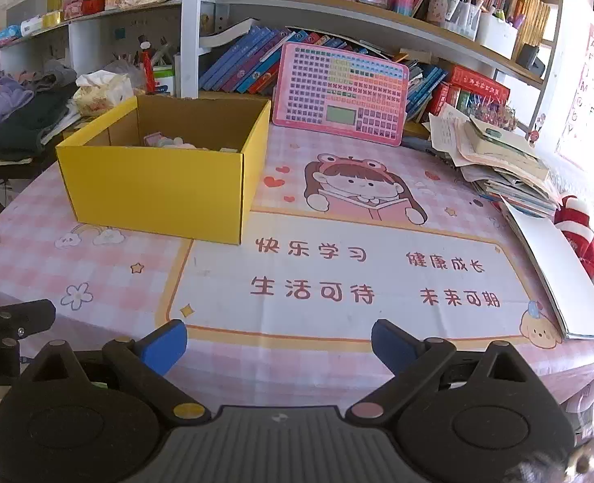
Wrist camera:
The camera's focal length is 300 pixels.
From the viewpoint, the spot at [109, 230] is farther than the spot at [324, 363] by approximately eighty-one millimetres.
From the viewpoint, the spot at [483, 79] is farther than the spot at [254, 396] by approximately four hundred thirty-seven millimetres.
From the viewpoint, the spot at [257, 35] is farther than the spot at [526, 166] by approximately one hundred twelve millimetres.
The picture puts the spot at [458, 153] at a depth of five hundred sixty-seven millimetres.
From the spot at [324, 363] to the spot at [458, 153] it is five hundred thirty-six millimetres.
